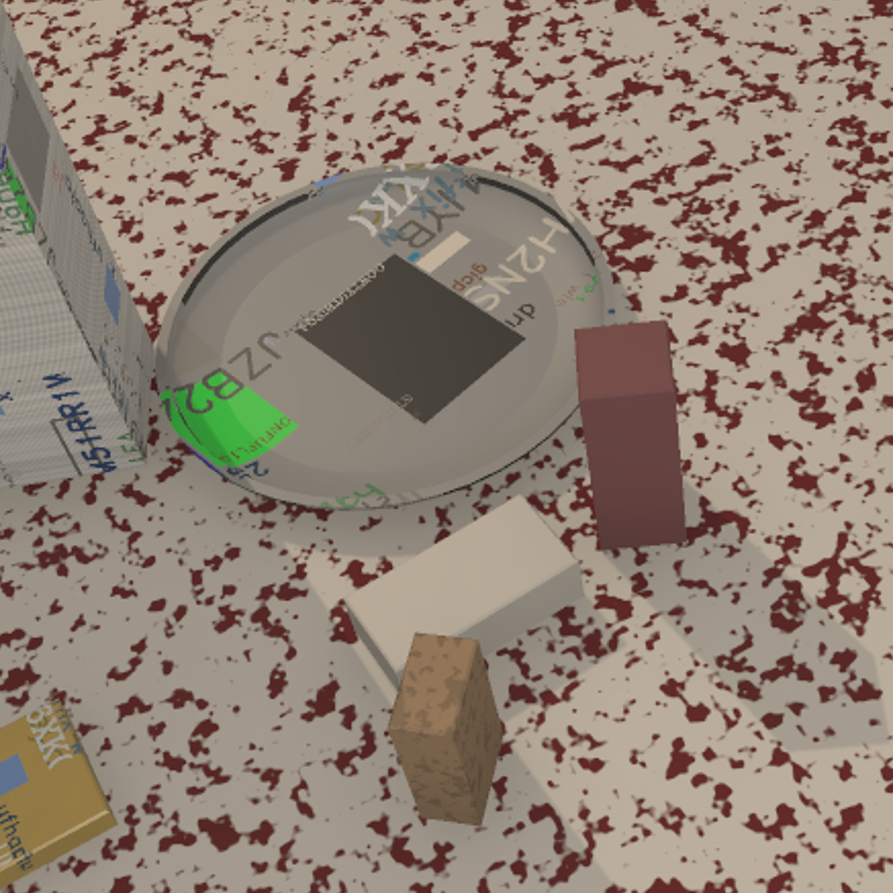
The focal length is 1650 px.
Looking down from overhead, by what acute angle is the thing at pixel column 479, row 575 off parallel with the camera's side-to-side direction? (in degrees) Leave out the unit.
31

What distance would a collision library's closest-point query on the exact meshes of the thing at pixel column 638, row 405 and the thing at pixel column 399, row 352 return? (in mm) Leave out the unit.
19

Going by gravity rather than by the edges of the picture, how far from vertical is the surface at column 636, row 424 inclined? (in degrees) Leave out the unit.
0

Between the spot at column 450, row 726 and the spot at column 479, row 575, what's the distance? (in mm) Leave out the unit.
82

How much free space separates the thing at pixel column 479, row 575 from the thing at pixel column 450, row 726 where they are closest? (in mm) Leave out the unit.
14

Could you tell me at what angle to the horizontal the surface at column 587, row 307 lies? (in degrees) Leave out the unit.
24

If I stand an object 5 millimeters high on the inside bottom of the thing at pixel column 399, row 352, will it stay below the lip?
Yep.

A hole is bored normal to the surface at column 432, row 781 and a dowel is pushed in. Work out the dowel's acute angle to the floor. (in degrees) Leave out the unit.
0

